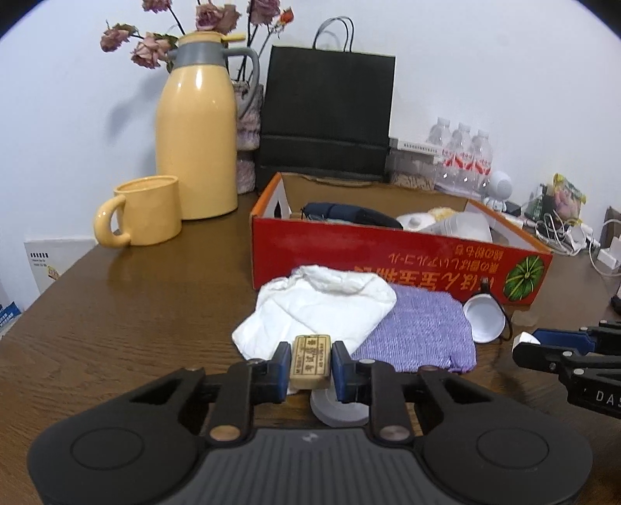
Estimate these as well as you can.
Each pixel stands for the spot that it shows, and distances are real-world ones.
What is the direct line distance between the spot at pixel (490, 455) and the spot at pixel (137, 249)? Answer: 39.9cm
Looking from the camera, how much further away is the spot at pixel (427, 302) than the spot at pixel (258, 333)? Answer: 3.8cm
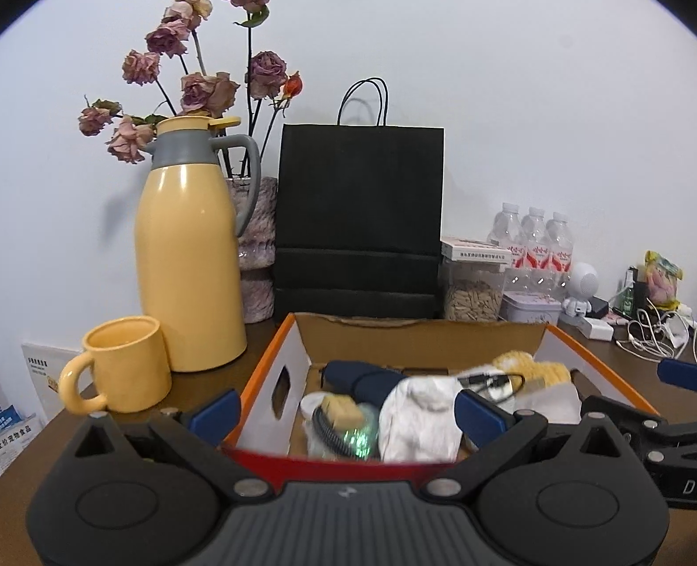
What is the direct line distance between the spot at pixel (275, 189) and the spot at pixel (470, 246)? Answer: 31.4cm
Looking from the camera, how much further away is the spot at pixel (122, 188) than the spot at pixel (470, 246)? Answer: 13.1cm
